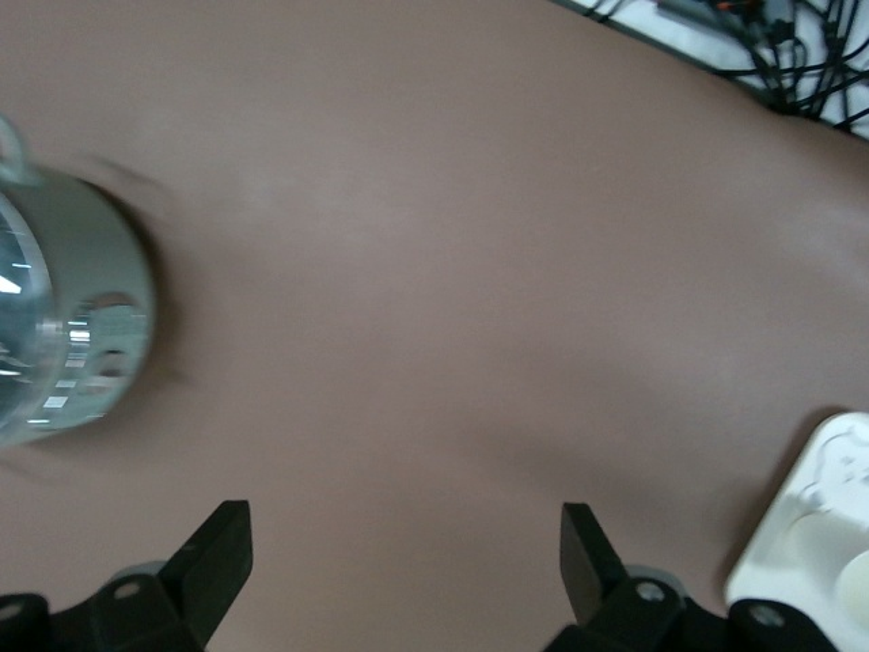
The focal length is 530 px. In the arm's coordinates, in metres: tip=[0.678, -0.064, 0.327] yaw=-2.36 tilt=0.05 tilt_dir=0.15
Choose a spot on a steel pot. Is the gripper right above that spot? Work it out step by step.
Steel pot: at (63, 325)
Spot straight below the gripper: (443, 377)
Gap right in the image ≈ -0.268 m
Gap up in the image ≈ 0.060 m
Image right, in the arm's axes = (cos(yaw), sin(yaw)) = (cos(-2.36), sin(-2.36)) = (-0.710, -0.704)
Image up, in the arm's axes = (-sin(yaw), cos(yaw)) = (0.704, -0.710)
Move = gap right × image right + gap up × image up = -0.268 × (-0.710, -0.704) + 0.060 × (0.704, -0.710) = (0.233, 0.146) m
New position = tip + move = (0.678, -0.064) + (0.233, 0.146) = (0.911, 0.082) m
Length of the move = √(0.233² + 0.146²) = 0.275 m
Lined up (within 0.02 m)? 0.275 ≥ 0.02, so no
